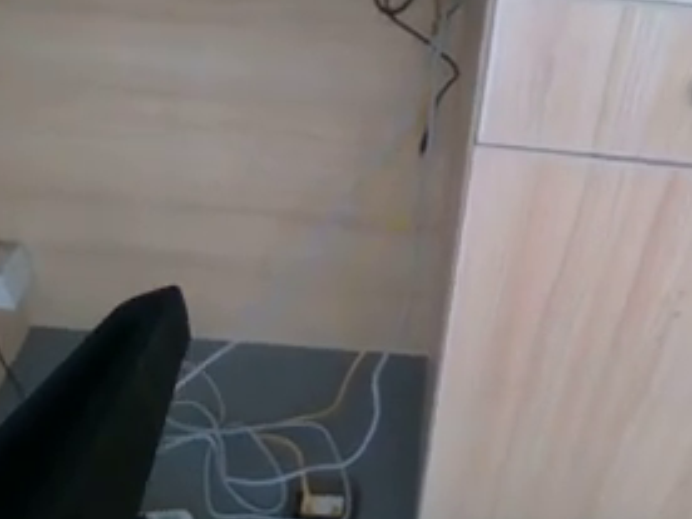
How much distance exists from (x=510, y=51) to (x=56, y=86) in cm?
81.0

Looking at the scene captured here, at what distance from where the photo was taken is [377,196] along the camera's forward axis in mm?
1291

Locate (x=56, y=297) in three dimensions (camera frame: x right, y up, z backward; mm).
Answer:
(-493, -70, -1517)

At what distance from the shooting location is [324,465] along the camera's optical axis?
1.36m

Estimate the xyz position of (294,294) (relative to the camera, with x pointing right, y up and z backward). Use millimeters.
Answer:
(-82, -62, -1451)

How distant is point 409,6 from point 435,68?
0.09 meters

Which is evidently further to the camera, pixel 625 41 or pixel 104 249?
pixel 104 249

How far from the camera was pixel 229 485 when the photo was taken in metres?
1.34

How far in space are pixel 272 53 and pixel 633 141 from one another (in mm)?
624

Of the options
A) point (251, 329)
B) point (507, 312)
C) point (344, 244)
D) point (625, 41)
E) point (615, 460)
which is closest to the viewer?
point (625, 41)

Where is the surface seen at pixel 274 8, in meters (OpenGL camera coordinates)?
(-0.084, 0.315, -1.115)

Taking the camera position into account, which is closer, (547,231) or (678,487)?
(547,231)

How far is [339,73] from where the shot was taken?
1161 millimetres

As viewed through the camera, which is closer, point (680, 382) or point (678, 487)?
point (680, 382)

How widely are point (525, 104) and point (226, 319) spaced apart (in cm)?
95.9

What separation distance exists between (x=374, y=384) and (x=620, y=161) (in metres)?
0.87

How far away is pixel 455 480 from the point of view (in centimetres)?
98.5

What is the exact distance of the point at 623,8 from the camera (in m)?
0.58

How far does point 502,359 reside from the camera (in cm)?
83.5

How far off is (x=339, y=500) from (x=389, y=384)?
9.35 inches

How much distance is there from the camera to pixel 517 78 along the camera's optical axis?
24.80 inches

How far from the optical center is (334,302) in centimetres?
144.9

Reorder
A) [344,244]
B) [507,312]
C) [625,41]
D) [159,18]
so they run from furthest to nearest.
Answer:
1. [344,244]
2. [159,18]
3. [507,312]
4. [625,41]
